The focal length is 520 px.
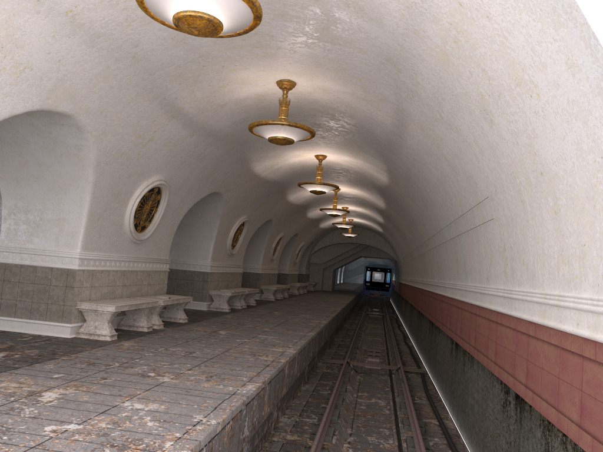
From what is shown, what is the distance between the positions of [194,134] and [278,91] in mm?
1707

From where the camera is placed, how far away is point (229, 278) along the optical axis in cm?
1528

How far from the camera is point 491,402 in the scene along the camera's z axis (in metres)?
6.07

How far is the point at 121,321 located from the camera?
28.8ft

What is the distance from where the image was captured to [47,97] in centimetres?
575

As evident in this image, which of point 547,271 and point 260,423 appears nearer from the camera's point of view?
point 547,271

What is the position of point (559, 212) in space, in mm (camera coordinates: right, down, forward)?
(1825, -94, 3698)

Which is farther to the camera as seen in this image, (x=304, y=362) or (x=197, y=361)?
(x=304, y=362)

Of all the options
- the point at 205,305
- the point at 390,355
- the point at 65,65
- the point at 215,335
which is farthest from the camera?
the point at 390,355

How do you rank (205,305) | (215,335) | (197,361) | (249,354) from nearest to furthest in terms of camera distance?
(197,361) → (249,354) → (215,335) → (205,305)

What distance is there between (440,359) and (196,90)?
730 centimetres

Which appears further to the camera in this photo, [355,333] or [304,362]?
[355,333]

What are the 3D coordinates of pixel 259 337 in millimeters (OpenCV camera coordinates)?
(-725, 1948, 9118)

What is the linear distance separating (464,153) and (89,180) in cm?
507

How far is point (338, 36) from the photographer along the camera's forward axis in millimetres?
5846

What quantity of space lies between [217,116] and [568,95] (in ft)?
21.2

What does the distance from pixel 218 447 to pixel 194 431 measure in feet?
1.21

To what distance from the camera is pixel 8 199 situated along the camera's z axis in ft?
25.3

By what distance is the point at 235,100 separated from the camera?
8.36 metres

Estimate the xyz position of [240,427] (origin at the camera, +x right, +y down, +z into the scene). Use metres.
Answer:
(-0.56, 1.84, 4.77)

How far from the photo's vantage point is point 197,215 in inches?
523

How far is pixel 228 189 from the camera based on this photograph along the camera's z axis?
1243cm

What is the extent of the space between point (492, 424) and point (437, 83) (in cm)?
385
